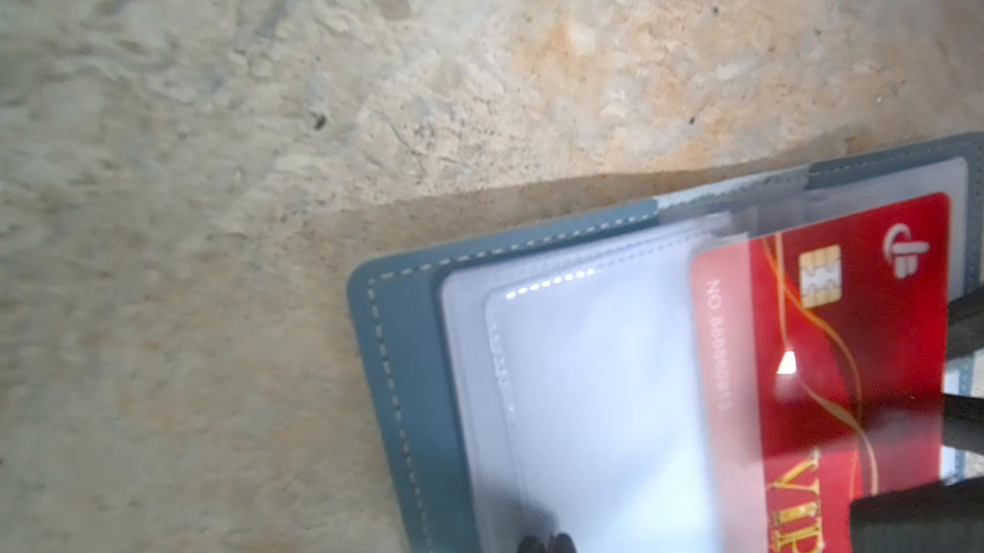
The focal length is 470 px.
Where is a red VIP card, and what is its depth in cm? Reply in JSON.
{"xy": [817, 302], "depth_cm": 9.5}
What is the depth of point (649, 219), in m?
0.093
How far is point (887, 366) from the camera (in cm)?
10.1
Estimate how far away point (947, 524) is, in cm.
7.6
